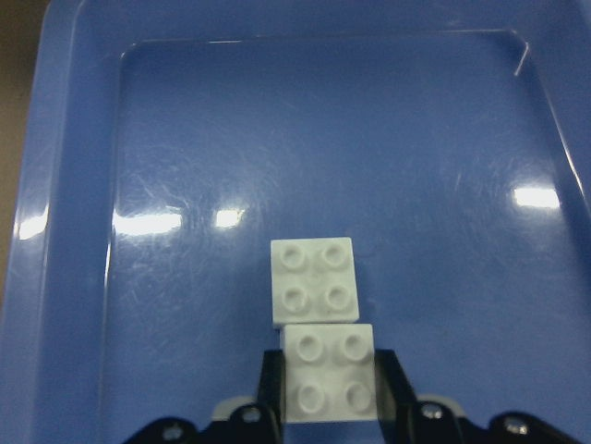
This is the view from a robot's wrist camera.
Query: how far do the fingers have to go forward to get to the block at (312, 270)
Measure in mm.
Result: 6 millimetres
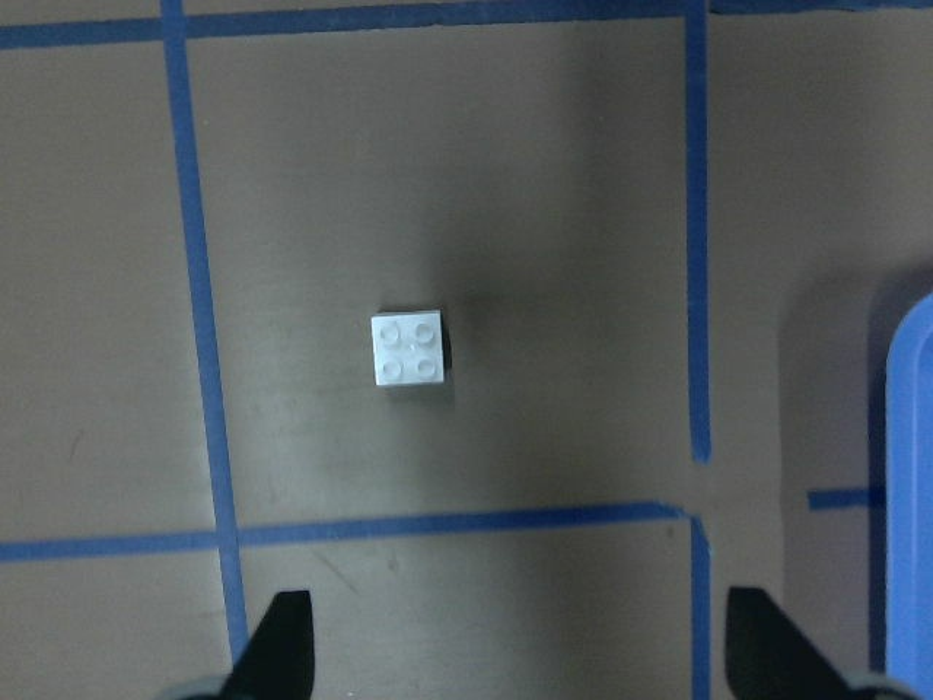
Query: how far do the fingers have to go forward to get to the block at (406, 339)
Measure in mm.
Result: 158 millimetres
